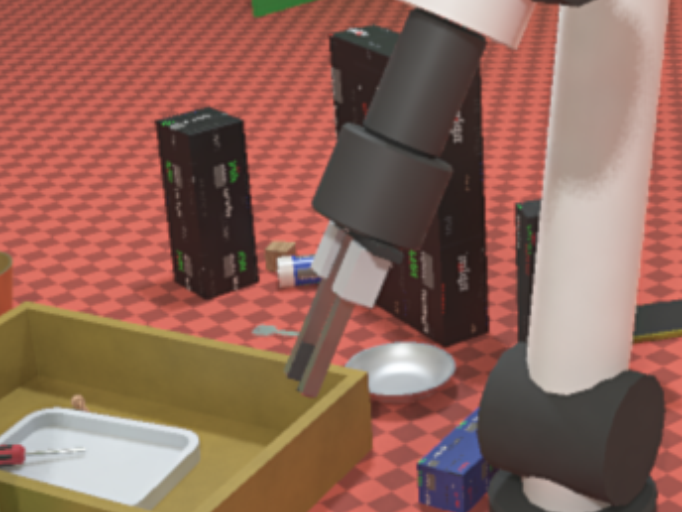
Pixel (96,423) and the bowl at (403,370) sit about twenty-nine centimetres from each other.
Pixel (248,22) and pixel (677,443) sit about one hundred sixty-three centimetres from each other.
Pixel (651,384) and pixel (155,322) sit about sixty-three centimetres from each other.
